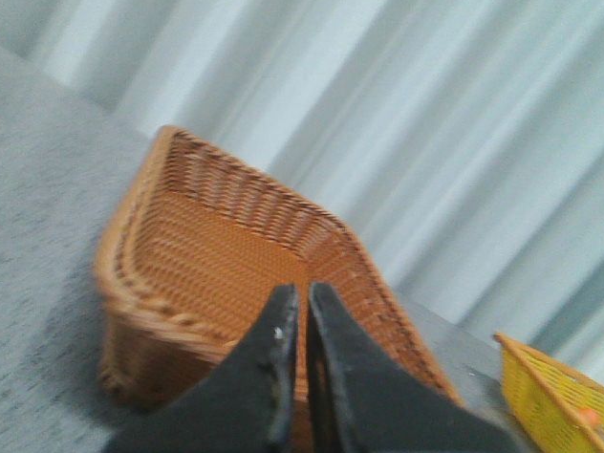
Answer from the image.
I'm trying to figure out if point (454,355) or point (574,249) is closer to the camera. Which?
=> point (454,355)
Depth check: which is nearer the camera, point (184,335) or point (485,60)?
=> point (184,335)
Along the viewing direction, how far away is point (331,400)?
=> 0.070 m
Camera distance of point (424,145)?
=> 0.710 m
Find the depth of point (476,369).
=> 0.632 m
